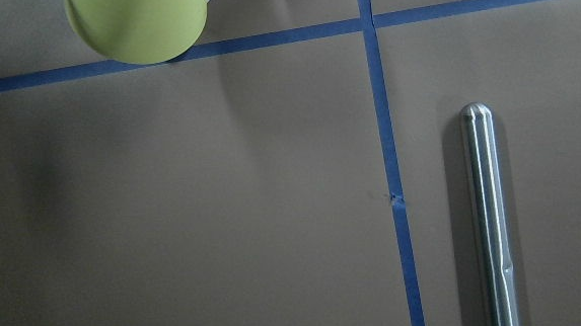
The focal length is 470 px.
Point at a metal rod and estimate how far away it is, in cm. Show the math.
Location: (499, 286)
Opposite edges: (476, 229), (506, 225)
Span in pixels = √((506 − 476)² + (229 − 225)²) = 30 px
Physical span ≈ 2.1 cm
Depth = focal length × physical span / span in pixels = 470 × 2.1 / 30 = 32.9 cm
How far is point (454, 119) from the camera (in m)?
0.348
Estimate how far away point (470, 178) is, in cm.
34.0
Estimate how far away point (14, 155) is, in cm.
34.7
